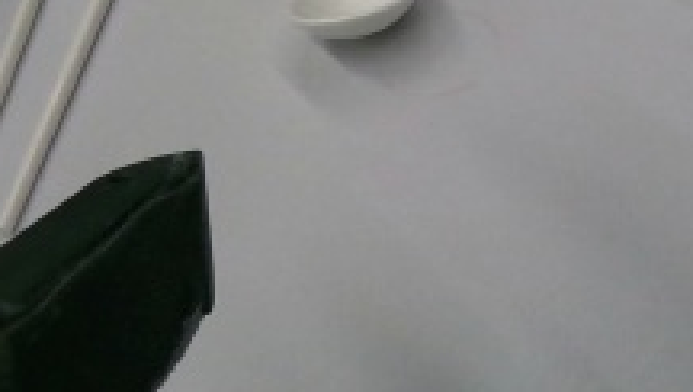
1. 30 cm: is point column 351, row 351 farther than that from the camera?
Nope
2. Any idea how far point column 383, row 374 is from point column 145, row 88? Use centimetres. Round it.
13 cm
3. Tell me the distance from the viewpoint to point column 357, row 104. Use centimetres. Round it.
It's about 21 cm away.
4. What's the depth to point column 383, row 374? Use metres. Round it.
0.16 m, roughly.
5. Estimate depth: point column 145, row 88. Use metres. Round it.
That's 0.24 m.
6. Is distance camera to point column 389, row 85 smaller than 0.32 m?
Yep
